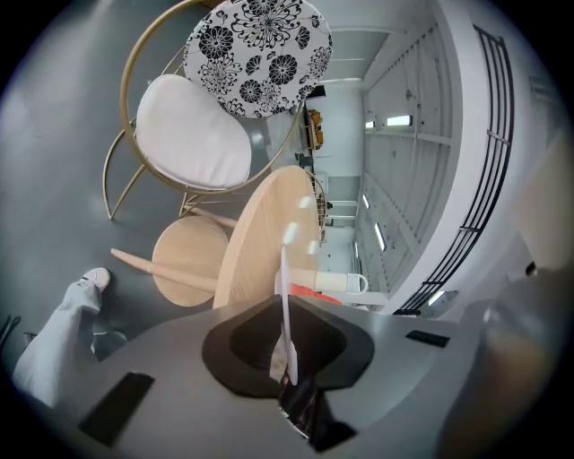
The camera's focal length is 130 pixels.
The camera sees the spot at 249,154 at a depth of 0.448 m.
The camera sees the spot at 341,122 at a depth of 4.133 m.
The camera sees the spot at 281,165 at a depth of 2.748 m.
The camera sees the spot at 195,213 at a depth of 0.578 m.
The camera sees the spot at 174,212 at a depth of 0.574 m.
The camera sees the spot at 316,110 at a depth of 4.120 m.
